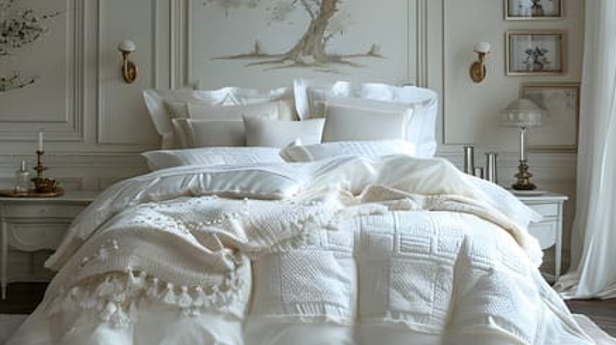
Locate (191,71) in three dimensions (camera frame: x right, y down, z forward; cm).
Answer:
(-74, -65, 581)

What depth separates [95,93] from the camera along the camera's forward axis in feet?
19.1

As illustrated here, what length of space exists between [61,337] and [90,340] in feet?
0.55

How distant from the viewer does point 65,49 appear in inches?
228

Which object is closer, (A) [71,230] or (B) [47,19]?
(A) [71,230]

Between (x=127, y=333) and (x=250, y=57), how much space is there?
8.94ft

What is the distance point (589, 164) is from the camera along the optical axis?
18.0 ft

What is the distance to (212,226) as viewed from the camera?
3.60m

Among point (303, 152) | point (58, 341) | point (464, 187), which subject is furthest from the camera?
point (303, 152)

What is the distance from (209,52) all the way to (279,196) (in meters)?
2.04

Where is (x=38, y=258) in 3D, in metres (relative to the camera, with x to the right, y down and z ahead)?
(-1.71, 0.55, 5.80)

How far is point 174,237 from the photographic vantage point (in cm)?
353

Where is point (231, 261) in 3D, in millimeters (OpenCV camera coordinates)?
(-293, 341, 3525)

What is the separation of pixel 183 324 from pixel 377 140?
7.02 ft

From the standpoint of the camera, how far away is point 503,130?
19.3 ft

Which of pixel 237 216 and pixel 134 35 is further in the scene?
pixel 134 35

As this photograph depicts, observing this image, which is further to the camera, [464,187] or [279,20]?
[279,20]

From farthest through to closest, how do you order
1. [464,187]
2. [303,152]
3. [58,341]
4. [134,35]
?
[134,35] → [303,152] → [464,187] → [58,341]

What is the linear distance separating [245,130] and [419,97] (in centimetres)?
116

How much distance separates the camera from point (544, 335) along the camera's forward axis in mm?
3578

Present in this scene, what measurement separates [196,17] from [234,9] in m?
0.25

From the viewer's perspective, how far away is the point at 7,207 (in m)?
5.28

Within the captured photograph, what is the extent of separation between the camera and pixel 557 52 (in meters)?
5.87
